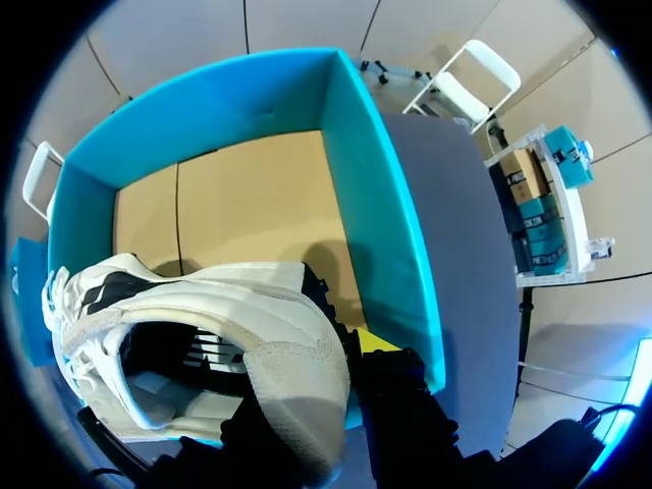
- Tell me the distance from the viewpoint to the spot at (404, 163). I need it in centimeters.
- 29.1 centimeters.
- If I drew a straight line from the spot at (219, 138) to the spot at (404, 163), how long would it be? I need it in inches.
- 10.3 inches.
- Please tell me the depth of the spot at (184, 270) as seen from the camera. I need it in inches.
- 8.3 inches.
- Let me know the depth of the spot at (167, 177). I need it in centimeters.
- 21.5 centimeters.
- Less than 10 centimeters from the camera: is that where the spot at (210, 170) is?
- No.
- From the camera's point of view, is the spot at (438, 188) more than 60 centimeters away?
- No.
